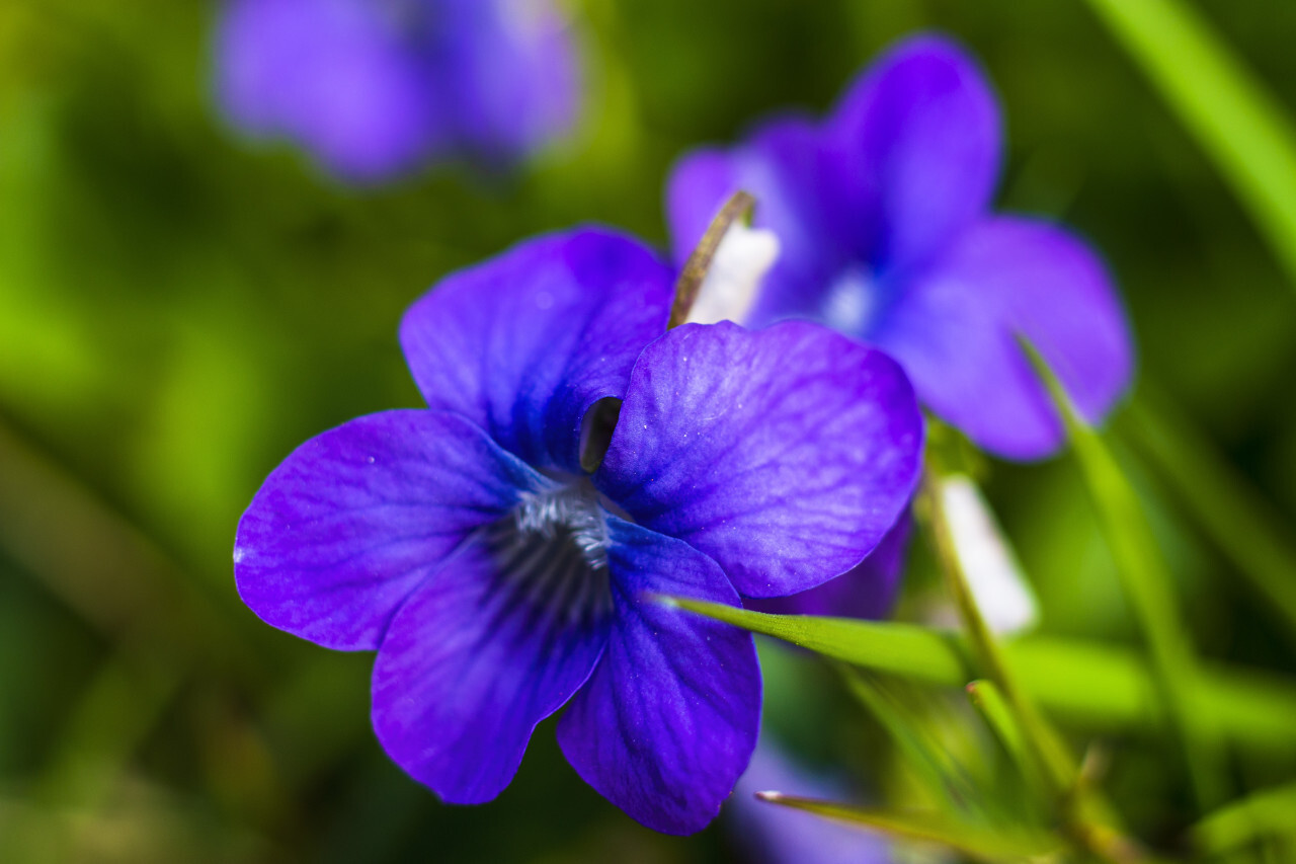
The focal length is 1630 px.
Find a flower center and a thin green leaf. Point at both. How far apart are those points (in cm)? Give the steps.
Flower center: pixel (556, 551), depth ≈ 5.8 cm
Thin green leaf: pixel (1141, 583), depth ≈ 6.4 cm
Gap across the image ≈ 2.3 cm
Depth gap = 6.4 - 5.8 = 0.6 cm
Distance = √(gap across the image² + depth gap²) = √(2.3² + 0.6²) = 2.4 cm
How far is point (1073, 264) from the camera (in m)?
0.072
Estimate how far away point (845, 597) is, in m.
0.058
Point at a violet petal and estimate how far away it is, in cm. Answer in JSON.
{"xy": [767, 449], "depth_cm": 5.0}
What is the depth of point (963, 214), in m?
0.073
